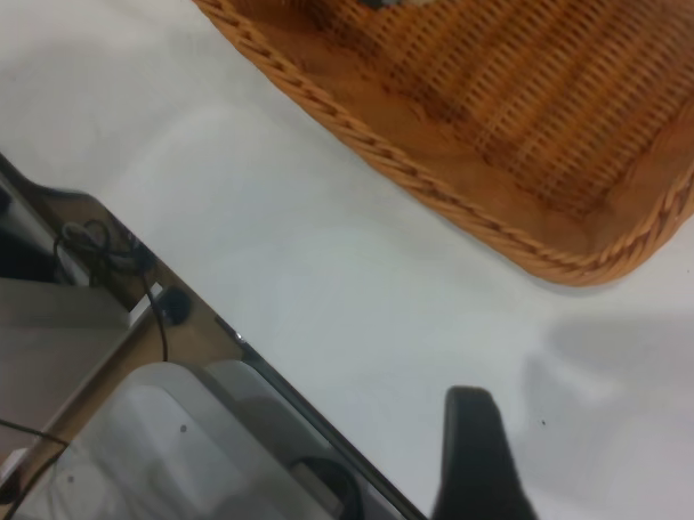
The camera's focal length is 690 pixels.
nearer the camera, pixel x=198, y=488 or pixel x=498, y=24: pixel x=498, y=24
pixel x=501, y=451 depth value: 102 millimeters
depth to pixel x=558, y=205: 381 millimeters
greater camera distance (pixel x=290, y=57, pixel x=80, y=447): pixel x=80, y=447
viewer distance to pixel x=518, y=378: 390 millimeters
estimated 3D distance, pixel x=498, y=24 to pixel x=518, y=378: 201 millimeters
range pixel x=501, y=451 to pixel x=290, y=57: 291 millimeters
